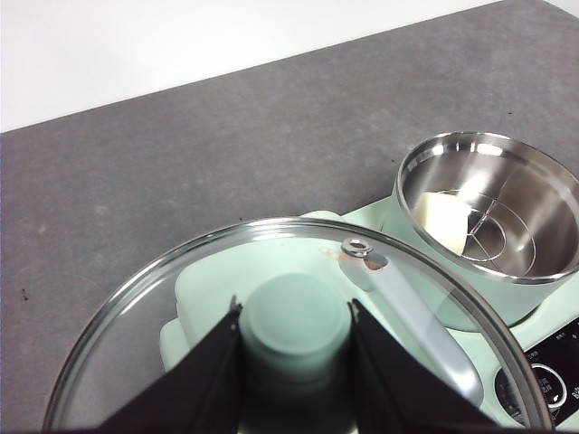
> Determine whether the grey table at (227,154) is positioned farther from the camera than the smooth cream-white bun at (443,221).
yes
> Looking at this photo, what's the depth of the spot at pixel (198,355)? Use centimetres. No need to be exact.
9
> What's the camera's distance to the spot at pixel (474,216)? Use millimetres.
401
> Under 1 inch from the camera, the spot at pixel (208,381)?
no
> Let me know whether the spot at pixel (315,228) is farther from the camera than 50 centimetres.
no
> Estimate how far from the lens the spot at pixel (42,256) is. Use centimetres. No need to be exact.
44
